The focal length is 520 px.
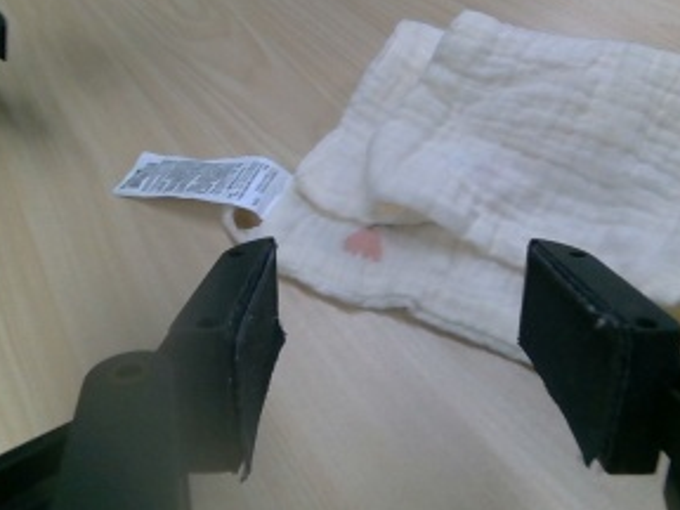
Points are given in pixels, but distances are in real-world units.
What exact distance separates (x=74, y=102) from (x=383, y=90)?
0.193 metres

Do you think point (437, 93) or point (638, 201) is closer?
point (638, 201)

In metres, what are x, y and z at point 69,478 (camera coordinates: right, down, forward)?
(-0.026, 0.022, 0.051)

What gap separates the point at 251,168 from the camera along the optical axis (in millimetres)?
225

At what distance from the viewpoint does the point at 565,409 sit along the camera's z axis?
0.283ft

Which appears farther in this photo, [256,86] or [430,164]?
[256,86]

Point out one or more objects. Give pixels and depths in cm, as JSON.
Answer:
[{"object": "crumpled cream cloth", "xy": [586, 164], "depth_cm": 19.1}]

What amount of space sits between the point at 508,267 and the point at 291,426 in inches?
3.76

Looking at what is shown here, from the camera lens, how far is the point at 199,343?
69 millimetres

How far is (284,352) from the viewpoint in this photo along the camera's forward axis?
18.6cm

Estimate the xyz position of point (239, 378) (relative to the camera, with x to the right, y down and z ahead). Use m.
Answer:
(-0.014, 0.017, 0.071)

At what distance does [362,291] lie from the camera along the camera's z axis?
0.193 m

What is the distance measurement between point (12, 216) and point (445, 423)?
22.9 centimetres

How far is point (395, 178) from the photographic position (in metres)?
0.194

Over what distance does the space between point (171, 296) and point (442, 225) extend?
112 mm

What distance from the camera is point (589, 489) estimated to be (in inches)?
5.70

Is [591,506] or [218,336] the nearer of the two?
[218,336]

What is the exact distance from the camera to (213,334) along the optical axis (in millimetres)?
69
